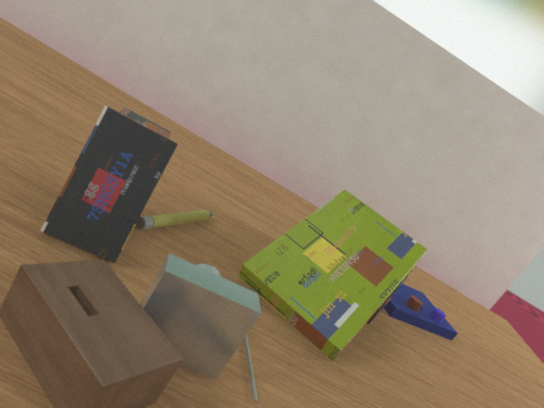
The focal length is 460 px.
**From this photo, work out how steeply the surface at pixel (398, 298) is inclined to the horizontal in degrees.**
0

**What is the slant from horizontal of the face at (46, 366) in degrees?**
90

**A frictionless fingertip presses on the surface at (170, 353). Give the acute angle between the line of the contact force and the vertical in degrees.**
0

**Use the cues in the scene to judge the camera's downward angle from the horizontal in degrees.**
16

